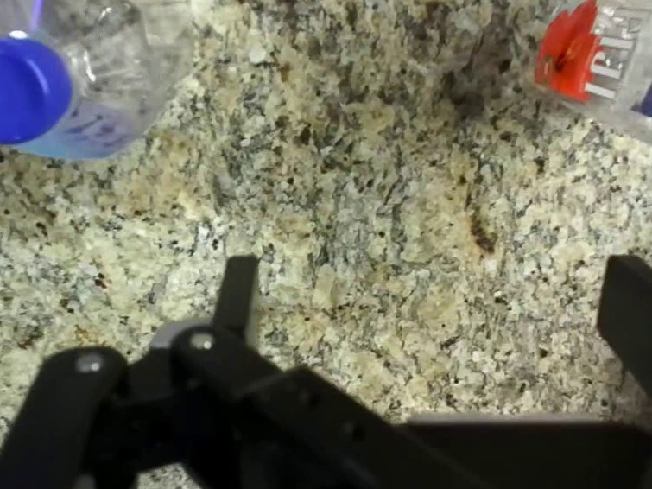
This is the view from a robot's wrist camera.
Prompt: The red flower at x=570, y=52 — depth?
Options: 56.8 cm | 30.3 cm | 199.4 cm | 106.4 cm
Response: 30.3 cm

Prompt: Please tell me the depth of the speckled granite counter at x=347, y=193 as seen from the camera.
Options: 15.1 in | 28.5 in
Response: 15.1 in

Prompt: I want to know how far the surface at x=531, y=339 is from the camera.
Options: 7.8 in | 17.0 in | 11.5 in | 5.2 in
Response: 17.0 in

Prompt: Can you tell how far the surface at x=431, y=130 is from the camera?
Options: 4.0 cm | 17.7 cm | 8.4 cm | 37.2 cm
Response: 37.2 cm

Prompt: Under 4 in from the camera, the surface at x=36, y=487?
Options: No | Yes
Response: Yes

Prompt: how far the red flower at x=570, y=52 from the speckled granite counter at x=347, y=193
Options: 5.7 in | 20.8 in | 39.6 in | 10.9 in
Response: 5.7 in

